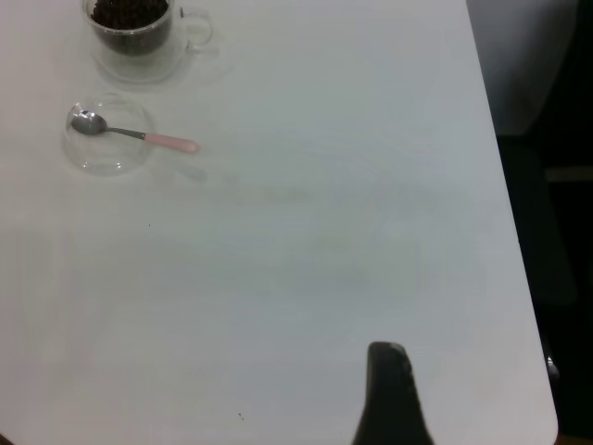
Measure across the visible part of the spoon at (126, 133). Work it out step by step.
Actual span ~ 12.2 cm
Edge pixels: (72, 118), (190, 152)
Apparent span = sqrt((190 - 72)**2 + (152 - 118)**2) = 123 px
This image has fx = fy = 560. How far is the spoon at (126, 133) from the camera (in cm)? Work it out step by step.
Depth = focal length * actual span / apparent span = 560 * 12.2 / 123 = 55.5 cm
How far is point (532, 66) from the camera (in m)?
0.959
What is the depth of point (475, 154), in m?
0.567
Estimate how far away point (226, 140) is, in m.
0.558
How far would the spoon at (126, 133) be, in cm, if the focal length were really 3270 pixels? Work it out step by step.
Depth = focal length * actual span / apparent span = 3270 * 12.2 / 123 = 324.3 cm
